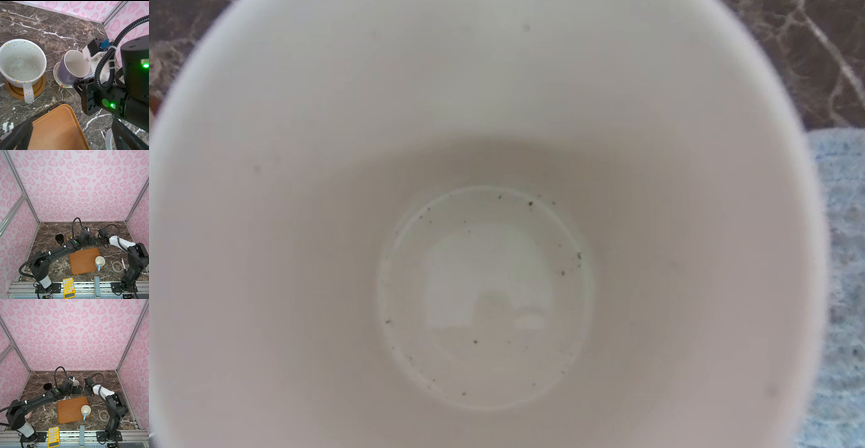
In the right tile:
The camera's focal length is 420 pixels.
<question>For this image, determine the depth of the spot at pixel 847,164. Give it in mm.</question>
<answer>Approximately 148mm</answer>
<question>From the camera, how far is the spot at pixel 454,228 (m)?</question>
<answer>Approximately 0.130m</answer>
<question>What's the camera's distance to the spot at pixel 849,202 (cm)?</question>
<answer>Approximately 14.7cm</answer>
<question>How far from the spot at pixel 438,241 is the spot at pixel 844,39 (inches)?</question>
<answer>Approximately 6.1in</answer>
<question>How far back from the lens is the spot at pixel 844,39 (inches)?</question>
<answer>Approximately 6.3in</answer>
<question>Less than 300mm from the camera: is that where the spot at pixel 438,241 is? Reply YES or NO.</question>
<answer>YES</answer>
